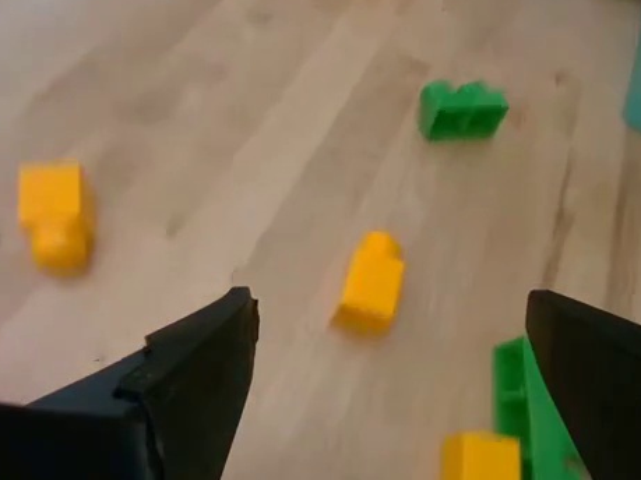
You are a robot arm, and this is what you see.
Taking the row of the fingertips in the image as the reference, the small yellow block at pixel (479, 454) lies below it.
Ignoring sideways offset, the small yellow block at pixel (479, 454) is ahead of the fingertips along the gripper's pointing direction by 8.4 centimeters.
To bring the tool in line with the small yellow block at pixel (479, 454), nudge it right.
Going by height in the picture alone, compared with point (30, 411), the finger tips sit higher.
